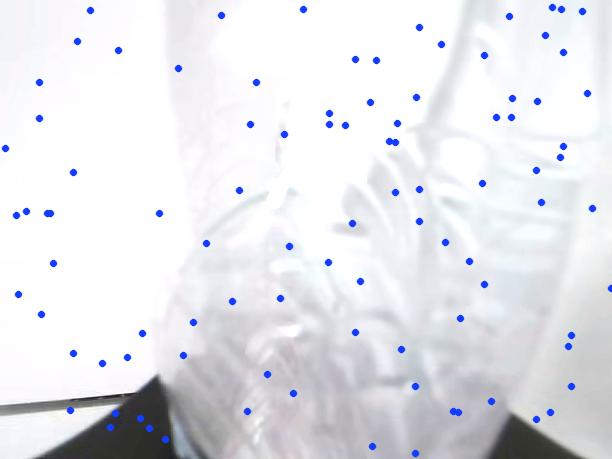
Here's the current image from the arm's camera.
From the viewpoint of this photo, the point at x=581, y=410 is 25.5 centimeters away.
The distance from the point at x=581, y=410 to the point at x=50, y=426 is 31.7 centimeters.
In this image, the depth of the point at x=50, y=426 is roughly 30.4 centimeters.
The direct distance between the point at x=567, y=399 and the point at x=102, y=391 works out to 27.7 centimeters.
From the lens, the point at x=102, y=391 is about 30.1 centimeters away.
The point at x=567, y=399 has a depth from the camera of 26.5 centimeters.
